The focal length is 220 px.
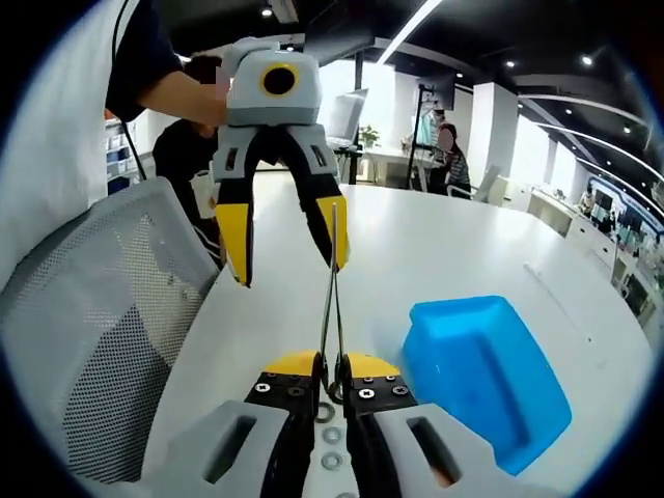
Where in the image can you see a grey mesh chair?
(105, 343)

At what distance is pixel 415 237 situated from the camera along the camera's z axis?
1.325ft

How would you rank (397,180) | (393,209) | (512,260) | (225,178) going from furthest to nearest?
1. (397,180)
2. (393,209)
3. (512,260)
4. (225,178)

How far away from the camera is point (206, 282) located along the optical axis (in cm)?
26.1

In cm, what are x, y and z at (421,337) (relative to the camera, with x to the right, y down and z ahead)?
(6.8, 6.5, 15.1)

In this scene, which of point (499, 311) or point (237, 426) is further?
point (499, 311)

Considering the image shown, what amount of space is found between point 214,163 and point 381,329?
0.699 feet

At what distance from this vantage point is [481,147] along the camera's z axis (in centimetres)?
298.3

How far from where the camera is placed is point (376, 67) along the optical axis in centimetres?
293.7

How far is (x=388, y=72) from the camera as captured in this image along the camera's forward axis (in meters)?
2.976

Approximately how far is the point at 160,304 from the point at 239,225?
175 millimetres

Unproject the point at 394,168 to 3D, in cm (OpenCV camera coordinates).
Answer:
(80.2, -112.0, 263.5)

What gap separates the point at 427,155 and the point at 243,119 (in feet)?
7.425

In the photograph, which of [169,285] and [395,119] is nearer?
[169,285]

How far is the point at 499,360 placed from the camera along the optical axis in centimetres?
16.1

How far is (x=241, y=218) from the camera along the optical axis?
0.119 meters

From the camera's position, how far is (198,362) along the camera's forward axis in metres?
0.158

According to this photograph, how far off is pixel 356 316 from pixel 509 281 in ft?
0.955

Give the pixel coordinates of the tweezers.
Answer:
(332, 292)
